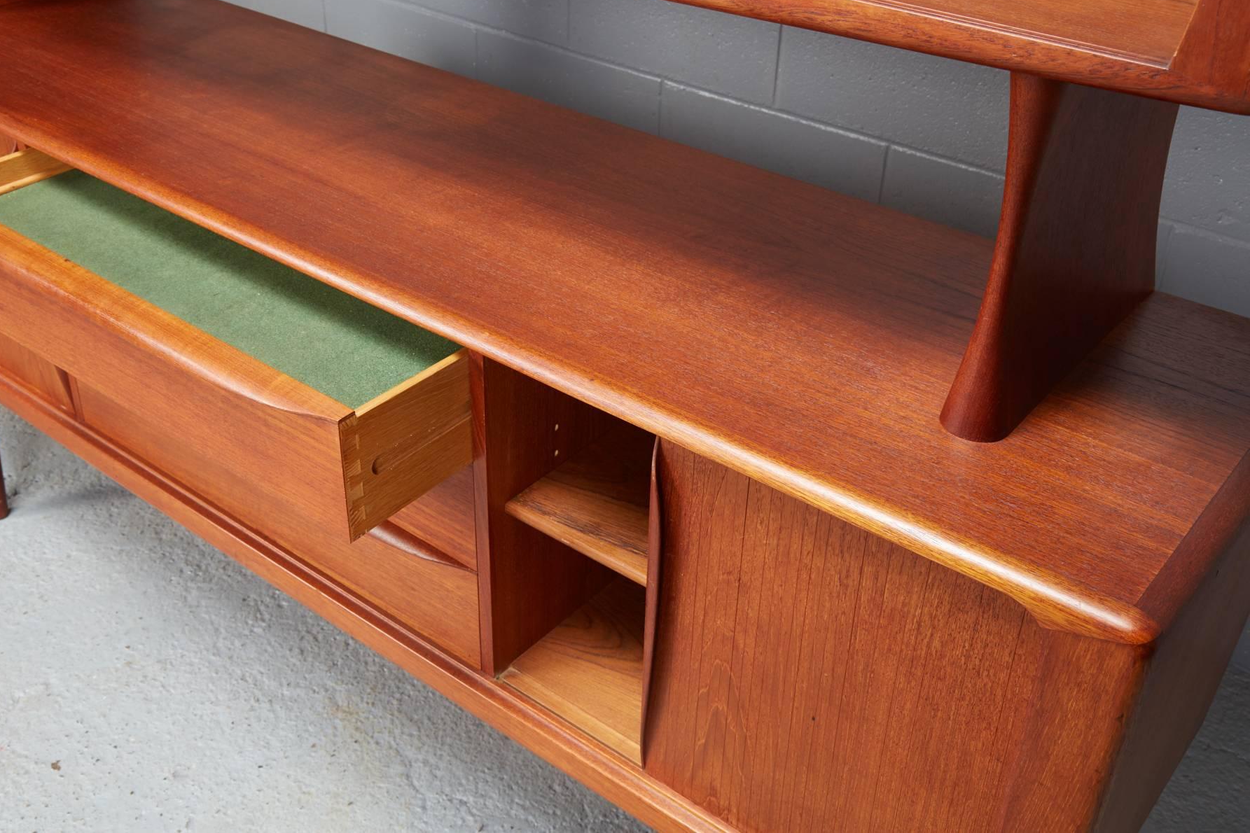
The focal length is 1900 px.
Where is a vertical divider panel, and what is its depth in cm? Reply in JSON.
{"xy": [503, 542], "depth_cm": 211.7}
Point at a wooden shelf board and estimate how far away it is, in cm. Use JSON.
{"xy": [592, 668], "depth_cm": 216.7}
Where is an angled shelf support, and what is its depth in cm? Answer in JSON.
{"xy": [1062, 246], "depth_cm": 175.4}
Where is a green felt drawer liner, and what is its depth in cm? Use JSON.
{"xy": [223, 288], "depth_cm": 220.0}
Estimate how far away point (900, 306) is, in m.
1.957
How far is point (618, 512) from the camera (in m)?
2.058
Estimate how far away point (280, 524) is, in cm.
234.4
